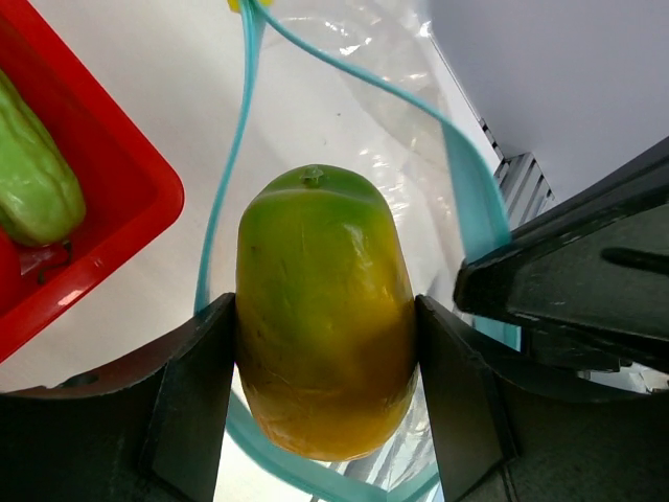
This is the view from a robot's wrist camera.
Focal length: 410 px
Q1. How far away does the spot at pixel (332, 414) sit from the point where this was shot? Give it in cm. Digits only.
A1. 12

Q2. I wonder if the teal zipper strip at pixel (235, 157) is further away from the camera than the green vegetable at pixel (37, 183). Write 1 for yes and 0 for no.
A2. 1

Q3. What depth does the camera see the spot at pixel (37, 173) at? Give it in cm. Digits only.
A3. 20

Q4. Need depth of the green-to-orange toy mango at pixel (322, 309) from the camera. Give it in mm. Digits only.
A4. 111

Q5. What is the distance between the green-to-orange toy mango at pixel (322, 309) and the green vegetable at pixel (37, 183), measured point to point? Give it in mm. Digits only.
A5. 172

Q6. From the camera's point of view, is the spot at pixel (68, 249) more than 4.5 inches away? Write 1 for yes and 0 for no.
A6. 1

